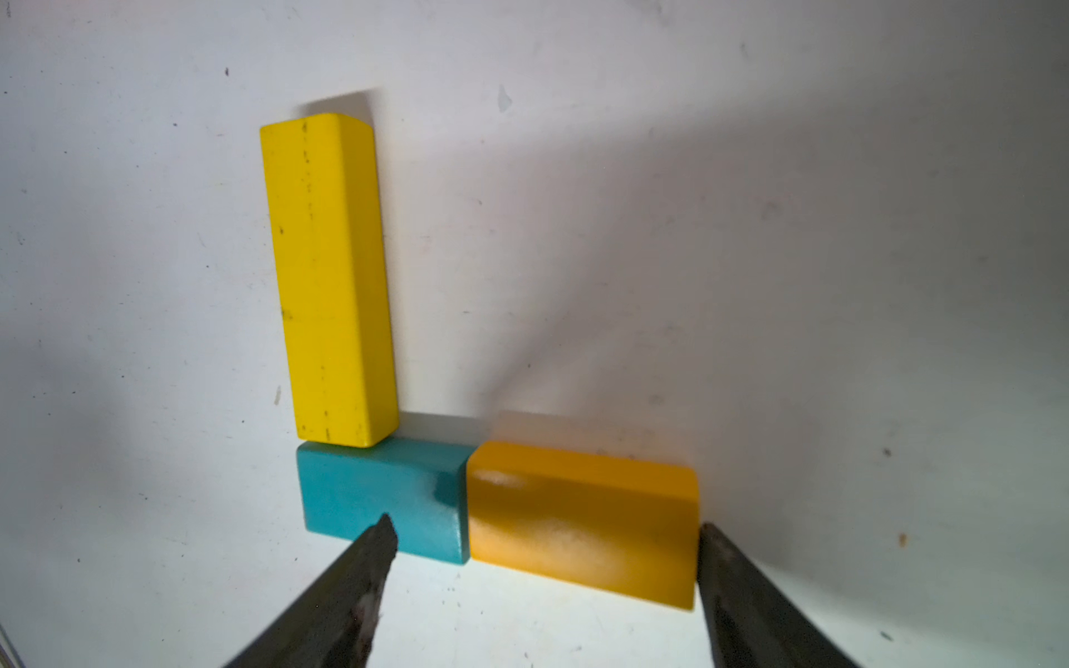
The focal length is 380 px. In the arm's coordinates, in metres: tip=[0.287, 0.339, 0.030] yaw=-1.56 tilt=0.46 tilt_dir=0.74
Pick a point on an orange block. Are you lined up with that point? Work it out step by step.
Orange block: pixel (581, 510)
Where the gripper would land: (540, 532)
Error right in the image ~ 0.011 m
Error up in the image ~ 0.008 m
Image right, in the arm's axes = (cos(yaw), sin(yaw)) = (cos(-1.56), sin(-1.56)) = (0.011, -1.000)
Image up, in the arm's axes = (-sin(yaw), cos(yaw)) = (1.000, 0.011)
Move = error right * image right + error up * image up = 0.011 * (0.011, -1.000) + 0.008 * (1.000, 0.011) = (0.008, -0.011) m
New position = tip + move = (0.287, 0.339) + (0.008, -0.011) = (0.295, 0.328) m
Distance to move = sqrt(0.008**2 + (-0.011)**2) = 0.014 m
Lined up (within 0.02 m)? 0.014 < 0.02, so yes
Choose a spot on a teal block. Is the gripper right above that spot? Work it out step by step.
Teal block: pixel (376, 492)
Where the gripper would land: (540, 532)
Error right in the image ~ -0.051 m
Error up in the image ~ 0.002 m
Image right, in the arm's axes = (cos(yaw), sin(yaw)) = (cos(-1.56), sin(-1.56)) = (0.011, -1.000)
Image up, in the arm's axes = (-sin(yaw), cos(yaw)) = (1.000, 0.011)
Move = error right * image right + error up * image up = -0.051 * (0.011, -1.000) + 0.002 * (1.000, 0.011) = (0.001, 0.051) m
New position = tip + move = (0.287, 0.339) + (0.001, 0.051) = (0.288, 0.390) m
Distance to move = sqrt(0.001**2 + 0.051**2) = 0.051 m
Lined up (within 0.02 m)? 0.051 >= 0.02, so no
